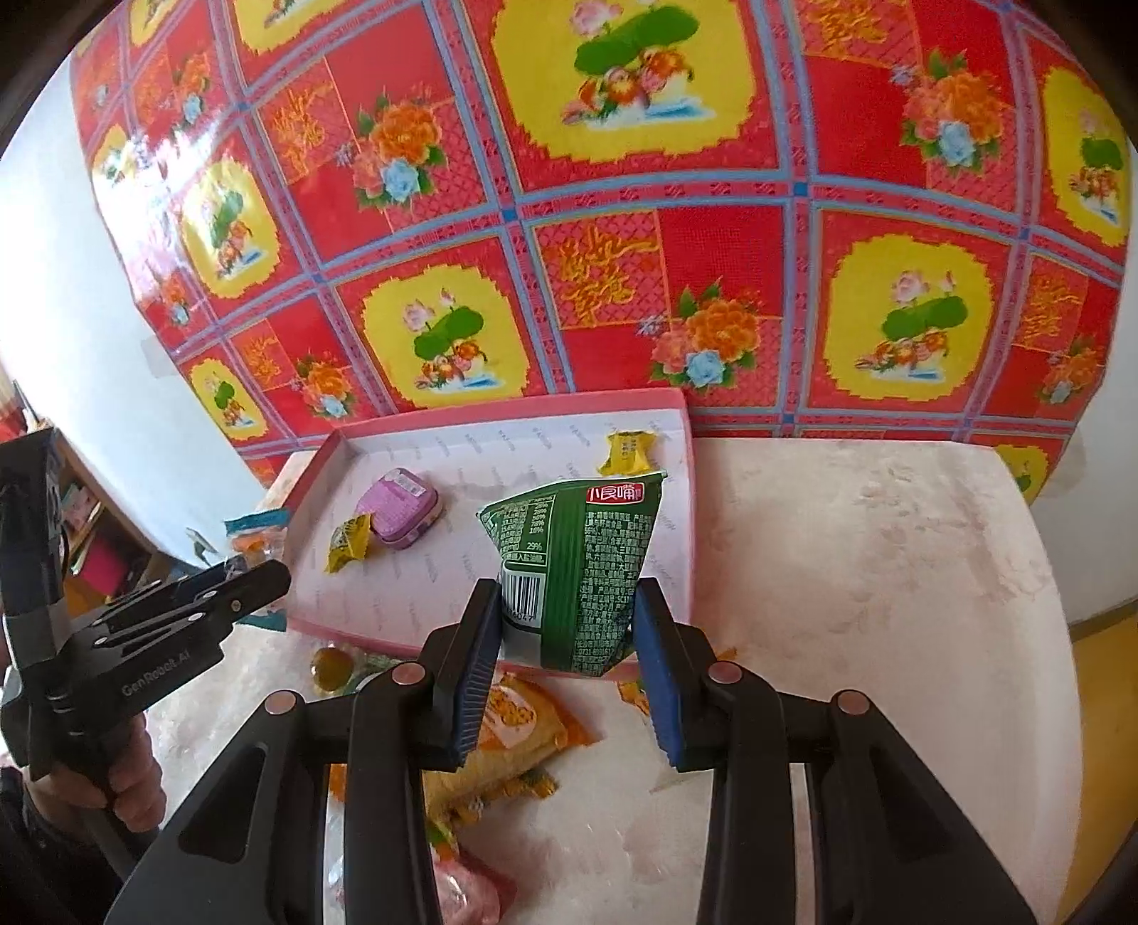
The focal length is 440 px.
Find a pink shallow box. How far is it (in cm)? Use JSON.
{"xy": [480, 454], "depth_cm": 30.3}
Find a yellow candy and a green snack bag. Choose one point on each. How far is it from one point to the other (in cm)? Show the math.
Yellow candy: pixel (630, 447), depth ≈ 24.9 cm
Green snack bag: pixel (570, 544), depth ≈ 11.0 cm
Offset across the image ≈ 4.8 cm
Depth offset = 24.9 − 11.0 = 13.9 cm
Total distance = √(offset across the image² + depth offset²) = √(4.8² + 13.9²) = 14.7 cm
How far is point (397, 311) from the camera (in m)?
0.252
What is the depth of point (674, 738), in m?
0.066
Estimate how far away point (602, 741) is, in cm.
15.9
